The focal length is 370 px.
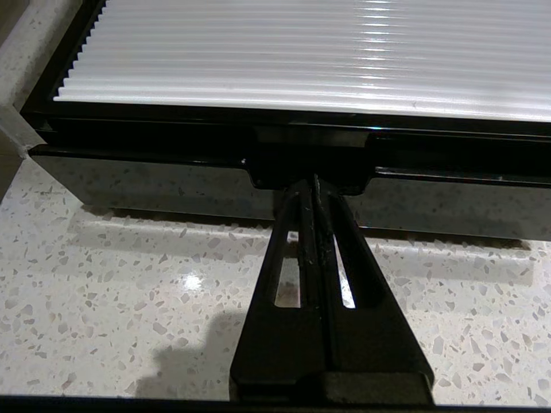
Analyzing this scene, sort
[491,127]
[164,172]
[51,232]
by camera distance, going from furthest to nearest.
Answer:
[51,232], [164,172], [491,127]

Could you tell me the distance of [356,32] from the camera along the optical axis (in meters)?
0.148

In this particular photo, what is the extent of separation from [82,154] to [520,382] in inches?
7.54

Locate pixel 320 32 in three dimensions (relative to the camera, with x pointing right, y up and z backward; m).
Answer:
(0.018, 0.070, -0.150)

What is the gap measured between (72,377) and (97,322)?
2.3 centimetres

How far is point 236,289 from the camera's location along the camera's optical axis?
0.168 meters

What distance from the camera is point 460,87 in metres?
0.131

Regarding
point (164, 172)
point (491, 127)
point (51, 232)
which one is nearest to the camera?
point (491, 127)

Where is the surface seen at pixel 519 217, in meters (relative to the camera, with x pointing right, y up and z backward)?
(0.094, -0.004, -0.142)

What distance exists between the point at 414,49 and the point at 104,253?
0.163 meters

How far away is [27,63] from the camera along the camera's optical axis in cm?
19.2

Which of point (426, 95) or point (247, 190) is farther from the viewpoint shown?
point (247, 190)

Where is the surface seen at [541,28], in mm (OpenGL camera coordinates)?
(104, 70, -145)

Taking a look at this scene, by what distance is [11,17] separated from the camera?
7.82 inches

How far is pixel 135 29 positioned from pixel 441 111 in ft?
0.417

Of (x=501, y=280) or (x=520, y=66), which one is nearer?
(x=520, y=66)

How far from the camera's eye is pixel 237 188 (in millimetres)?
149

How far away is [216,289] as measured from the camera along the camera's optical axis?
0.554ft

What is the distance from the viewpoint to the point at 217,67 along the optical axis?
0.468 feet

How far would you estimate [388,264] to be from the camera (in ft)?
0.556

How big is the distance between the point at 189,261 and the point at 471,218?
124 mm

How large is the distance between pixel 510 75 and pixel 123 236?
0.179m

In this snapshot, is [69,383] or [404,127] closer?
[404,127]
